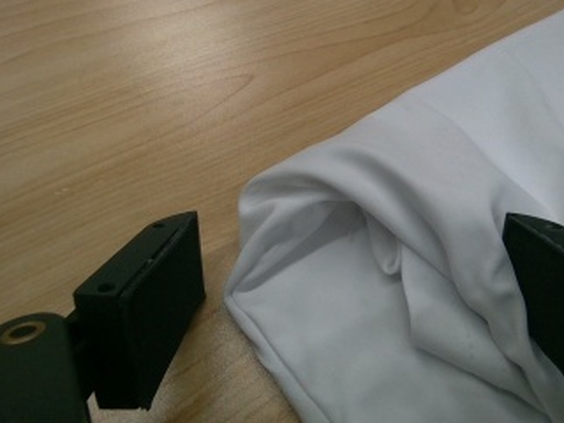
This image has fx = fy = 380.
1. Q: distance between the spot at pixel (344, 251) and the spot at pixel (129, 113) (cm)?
Roughly 9 cm in a straight line.
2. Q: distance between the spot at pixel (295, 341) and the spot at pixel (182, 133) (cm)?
Roughly 8 cm in a straight line.
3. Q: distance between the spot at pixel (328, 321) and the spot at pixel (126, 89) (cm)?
Roughly 11 cm in a straight line.
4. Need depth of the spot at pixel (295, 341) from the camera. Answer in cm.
The spot at pixel (295, 341) sits about 10 cm away.
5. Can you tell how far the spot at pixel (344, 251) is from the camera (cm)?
I'd estimate 9 cm.
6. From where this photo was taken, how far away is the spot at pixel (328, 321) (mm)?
Depth: 98 mm.
